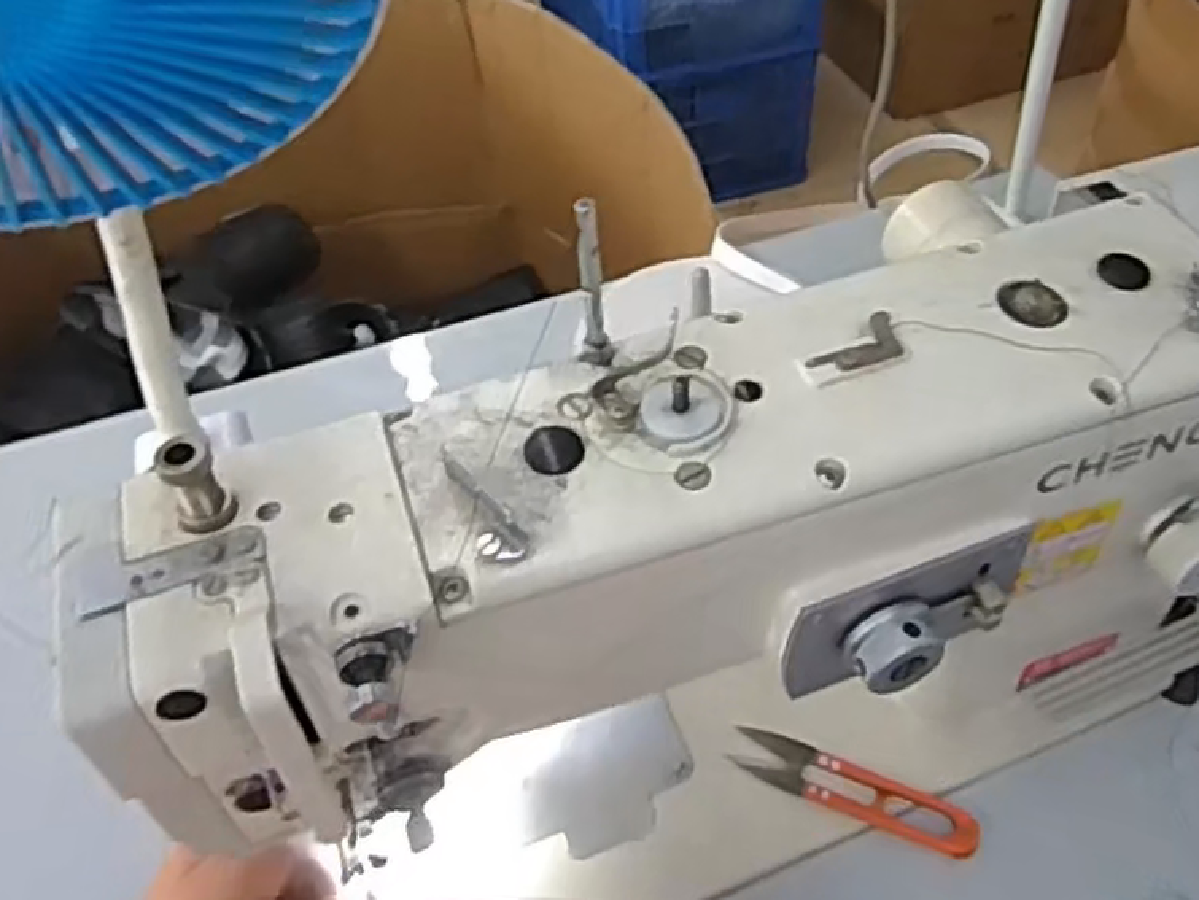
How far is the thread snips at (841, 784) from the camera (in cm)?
51.3
